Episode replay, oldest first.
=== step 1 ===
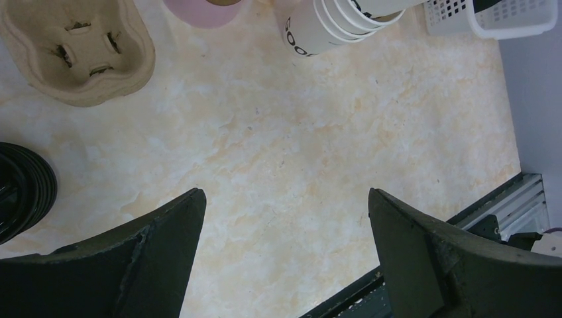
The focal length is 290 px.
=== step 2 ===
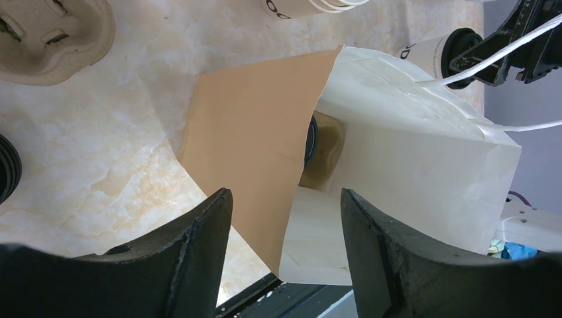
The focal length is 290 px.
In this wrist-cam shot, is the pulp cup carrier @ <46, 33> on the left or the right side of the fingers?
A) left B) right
A)
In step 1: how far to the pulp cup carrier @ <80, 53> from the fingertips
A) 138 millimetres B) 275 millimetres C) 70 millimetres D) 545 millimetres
B)
